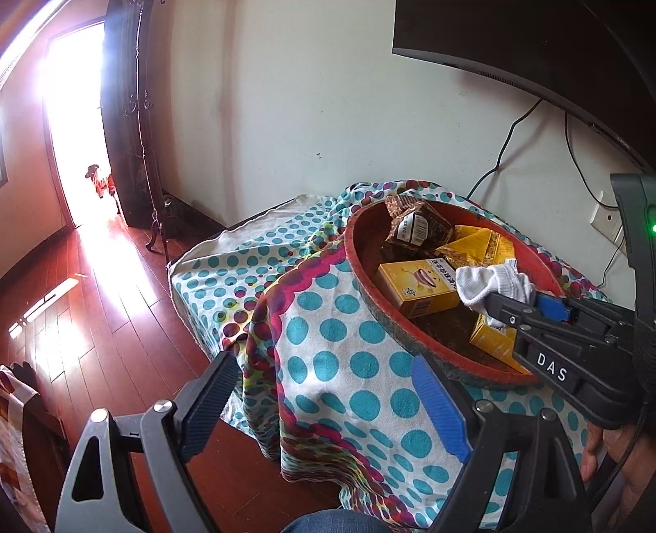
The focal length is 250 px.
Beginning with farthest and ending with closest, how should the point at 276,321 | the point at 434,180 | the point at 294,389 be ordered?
the point at 434,180
the point at 276,321
the point at 294,389

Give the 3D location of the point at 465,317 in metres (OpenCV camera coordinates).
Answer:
(0.153, 0.038, 0.240)

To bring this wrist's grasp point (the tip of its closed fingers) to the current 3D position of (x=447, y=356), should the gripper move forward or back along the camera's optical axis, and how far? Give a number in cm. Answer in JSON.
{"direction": "forward", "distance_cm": 3.0}

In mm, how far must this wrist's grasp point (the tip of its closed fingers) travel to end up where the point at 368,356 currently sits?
86

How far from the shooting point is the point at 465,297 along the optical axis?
178 millimetres

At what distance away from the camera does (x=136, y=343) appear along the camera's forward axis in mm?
812

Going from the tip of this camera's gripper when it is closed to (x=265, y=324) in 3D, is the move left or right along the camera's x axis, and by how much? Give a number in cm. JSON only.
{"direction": "left", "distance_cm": 6.2}

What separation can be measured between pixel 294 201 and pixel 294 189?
12.5 cm

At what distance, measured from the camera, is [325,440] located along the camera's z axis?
0.801 ft

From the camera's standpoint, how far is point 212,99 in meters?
0.842

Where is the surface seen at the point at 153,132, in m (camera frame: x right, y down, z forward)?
(-1.396, -1.229, 1.434)

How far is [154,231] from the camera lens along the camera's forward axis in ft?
3.793

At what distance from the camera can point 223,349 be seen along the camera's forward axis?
383 mm

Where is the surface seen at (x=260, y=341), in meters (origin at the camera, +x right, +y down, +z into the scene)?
(-0.072, 0.067, 0.275)

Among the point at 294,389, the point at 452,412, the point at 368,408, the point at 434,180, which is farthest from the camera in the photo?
the point at 434,180

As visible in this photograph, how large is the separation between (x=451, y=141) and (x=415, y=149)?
0.094 meters

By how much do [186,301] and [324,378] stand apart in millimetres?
361

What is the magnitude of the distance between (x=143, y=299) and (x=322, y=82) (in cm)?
116.9

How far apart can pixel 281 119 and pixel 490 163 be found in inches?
25.26

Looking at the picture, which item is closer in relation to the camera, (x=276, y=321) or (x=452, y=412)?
(x=452, y=412)

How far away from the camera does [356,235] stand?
0.294 m

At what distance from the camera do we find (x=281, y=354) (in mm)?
228

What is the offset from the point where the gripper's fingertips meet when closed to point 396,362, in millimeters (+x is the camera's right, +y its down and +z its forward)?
(62, 32, 68)

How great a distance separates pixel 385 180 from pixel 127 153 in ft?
6.148

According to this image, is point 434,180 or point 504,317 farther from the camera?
point 434,180

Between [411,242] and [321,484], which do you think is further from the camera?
[321,484]

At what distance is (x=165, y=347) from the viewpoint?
2.715 ft
